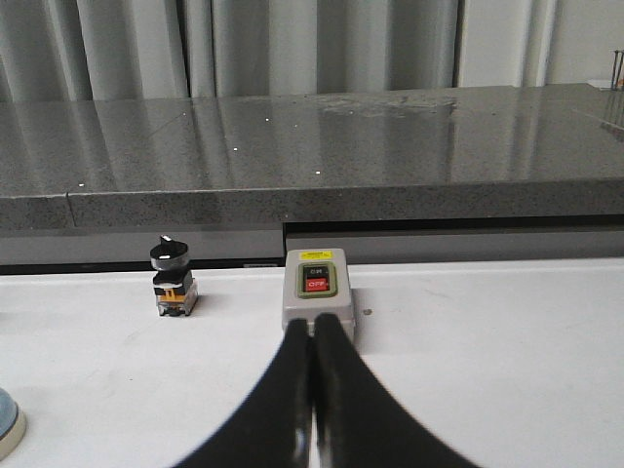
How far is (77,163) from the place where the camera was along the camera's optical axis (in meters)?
0.61

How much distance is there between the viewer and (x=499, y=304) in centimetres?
45.3

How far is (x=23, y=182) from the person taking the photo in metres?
0.55

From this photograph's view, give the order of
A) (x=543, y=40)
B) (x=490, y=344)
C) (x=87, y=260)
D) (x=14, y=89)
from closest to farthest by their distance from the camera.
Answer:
(x=490, y=344)
(x=87, y=260)
(x=543, y=40)
(x=14, y=89)

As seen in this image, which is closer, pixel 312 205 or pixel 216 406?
pixel 216 406

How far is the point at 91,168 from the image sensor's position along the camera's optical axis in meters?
0.59

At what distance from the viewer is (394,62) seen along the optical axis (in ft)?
3.68

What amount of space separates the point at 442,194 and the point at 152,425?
1.095 feet

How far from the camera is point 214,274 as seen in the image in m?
0.53

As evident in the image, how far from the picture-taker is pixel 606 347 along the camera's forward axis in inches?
15.45

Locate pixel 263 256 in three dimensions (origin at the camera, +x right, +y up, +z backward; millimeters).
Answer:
(-51, -39, -542)

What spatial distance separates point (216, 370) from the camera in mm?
389

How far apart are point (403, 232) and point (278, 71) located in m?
0.74

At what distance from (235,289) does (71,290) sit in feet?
0.58

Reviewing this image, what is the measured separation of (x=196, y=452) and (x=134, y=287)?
481 millimetres

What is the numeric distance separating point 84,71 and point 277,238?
0.86 m

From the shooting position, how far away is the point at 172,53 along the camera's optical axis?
3.541 feet

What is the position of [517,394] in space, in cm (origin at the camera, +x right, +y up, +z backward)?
(15.1, -12.4, -35.1)

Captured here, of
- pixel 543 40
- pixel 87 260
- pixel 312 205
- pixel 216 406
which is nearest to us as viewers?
pixel 216 406

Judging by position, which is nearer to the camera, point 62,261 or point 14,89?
point 62,261

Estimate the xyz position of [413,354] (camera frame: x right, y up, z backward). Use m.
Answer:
(0.086, -0.108, -0.395)

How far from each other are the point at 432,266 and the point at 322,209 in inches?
5.42

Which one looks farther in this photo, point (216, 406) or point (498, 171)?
point (498, 171)
